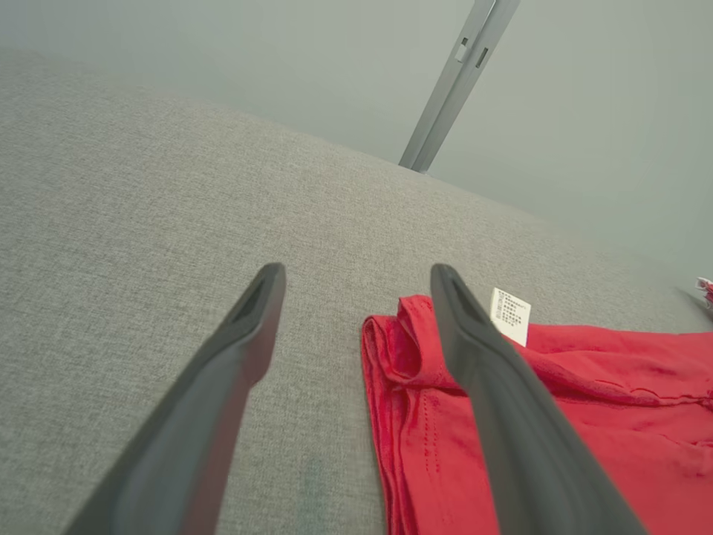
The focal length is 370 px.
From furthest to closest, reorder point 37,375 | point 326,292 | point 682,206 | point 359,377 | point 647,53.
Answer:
point 682,206
point 647,53
point 326,292
point 359,377
point 37,375

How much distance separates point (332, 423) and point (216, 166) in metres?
0.200

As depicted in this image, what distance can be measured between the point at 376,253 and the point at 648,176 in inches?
30.81

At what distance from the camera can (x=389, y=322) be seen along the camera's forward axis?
0.197m

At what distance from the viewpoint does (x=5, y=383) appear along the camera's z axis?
0.128 metres

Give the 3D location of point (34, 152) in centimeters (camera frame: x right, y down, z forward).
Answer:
(-19.9, -7.1, 20.9)

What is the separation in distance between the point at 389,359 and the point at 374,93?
55.1 centimetres

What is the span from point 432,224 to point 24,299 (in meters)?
0.276

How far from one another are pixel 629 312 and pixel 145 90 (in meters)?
0.488

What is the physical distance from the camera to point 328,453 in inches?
6.12

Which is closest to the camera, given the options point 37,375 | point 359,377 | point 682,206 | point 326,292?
point 37,375

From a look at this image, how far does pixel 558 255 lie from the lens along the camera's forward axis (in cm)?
37.4

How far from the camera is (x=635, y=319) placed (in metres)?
0.333

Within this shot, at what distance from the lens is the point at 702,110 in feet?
2.127

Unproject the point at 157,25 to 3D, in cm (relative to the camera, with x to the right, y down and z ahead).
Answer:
(-30.2, -36.9, 52.0)

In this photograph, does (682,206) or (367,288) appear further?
(682,206)

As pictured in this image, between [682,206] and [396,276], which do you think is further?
[682,206]

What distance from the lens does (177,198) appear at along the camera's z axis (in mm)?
225

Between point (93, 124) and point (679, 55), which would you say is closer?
point (93, 124)

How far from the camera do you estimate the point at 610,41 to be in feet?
1.879

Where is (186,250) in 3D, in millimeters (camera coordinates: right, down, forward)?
(-95, -10, 200)

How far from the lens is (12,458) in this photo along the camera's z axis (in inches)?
4.55

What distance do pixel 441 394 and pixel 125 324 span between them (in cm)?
14.9
